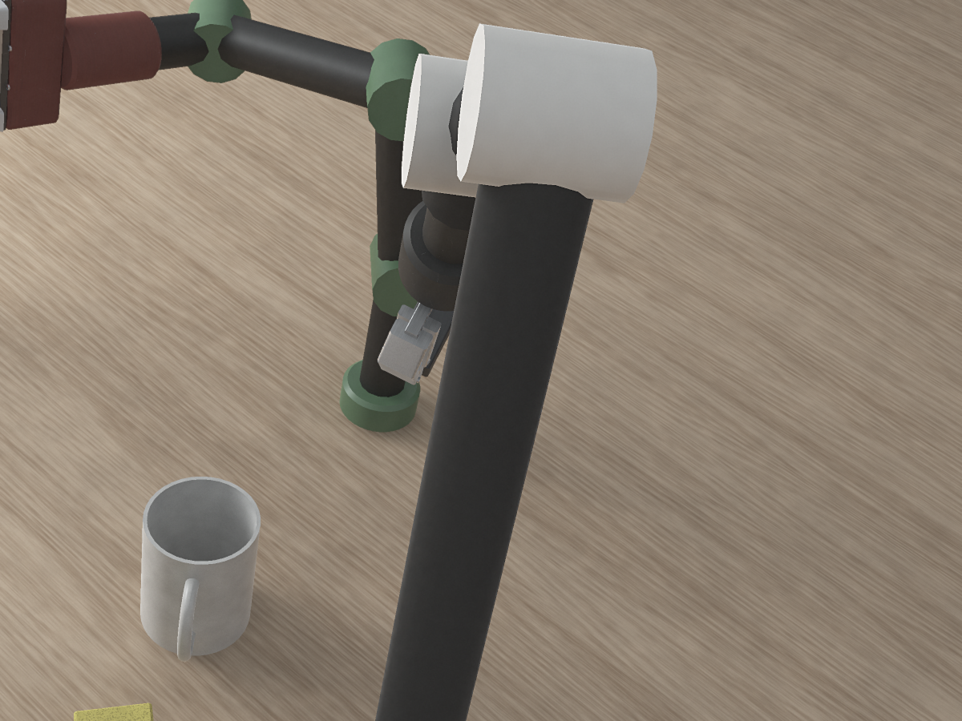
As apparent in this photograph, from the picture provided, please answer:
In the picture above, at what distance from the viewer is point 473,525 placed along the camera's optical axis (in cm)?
68.5

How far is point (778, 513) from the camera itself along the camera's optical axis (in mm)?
1287

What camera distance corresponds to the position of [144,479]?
1173 millimetres

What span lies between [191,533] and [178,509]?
1.39 inches

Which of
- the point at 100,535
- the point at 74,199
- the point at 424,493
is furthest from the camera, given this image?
the point at 74,199

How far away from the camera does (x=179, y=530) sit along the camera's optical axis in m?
1.067

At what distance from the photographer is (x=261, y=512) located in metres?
1.169

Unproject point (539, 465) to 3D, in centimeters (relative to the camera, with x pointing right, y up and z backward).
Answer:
(5.6, -10.0, -127.6)

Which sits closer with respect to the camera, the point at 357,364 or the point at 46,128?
the point at 357,364

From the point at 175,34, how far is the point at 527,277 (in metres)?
0.621

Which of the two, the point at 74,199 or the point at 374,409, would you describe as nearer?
the point at 374,409

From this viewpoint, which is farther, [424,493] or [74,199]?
[74,199]

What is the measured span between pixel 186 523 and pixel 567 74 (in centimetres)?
62.5

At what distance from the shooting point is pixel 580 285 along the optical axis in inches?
59.03

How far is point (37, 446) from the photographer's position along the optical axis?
117.8 cm

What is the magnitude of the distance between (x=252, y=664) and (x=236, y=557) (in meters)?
0.114

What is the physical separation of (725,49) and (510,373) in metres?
1.491

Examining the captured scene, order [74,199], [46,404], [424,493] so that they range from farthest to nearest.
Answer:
1. [74,199]
2. [46,404]
3. [424,493]

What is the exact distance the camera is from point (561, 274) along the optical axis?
24.17 inches

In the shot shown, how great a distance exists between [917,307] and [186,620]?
3.264 ft

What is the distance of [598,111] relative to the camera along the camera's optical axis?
562mm

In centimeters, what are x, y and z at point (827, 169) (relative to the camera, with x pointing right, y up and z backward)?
(46.6, 25.7, -179.4)

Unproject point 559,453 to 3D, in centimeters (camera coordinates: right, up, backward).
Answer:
(7.6, -9.0, -129.3)
